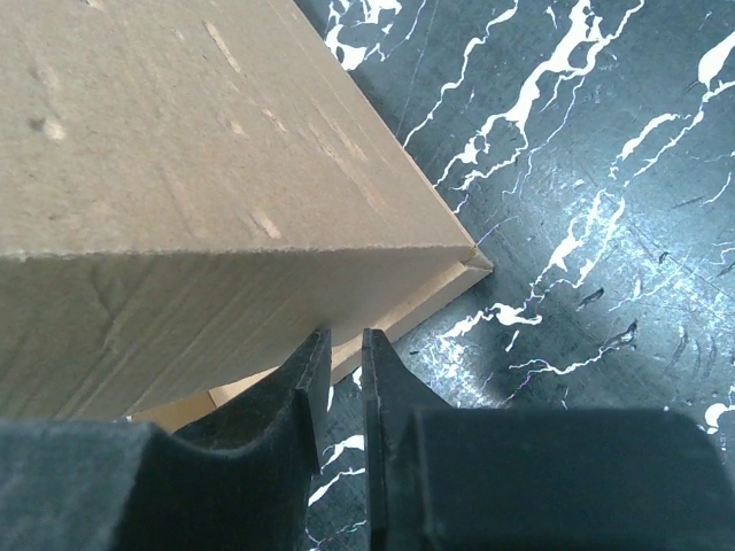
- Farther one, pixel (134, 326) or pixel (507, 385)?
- Pixel (507, 385)
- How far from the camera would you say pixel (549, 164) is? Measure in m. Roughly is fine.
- 0.23 meters
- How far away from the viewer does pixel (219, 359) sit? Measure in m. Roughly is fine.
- 0.12 meters
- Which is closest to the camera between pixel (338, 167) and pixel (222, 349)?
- Pixel (222, 349)
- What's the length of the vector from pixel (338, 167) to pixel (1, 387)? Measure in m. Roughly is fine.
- 0.10 meters
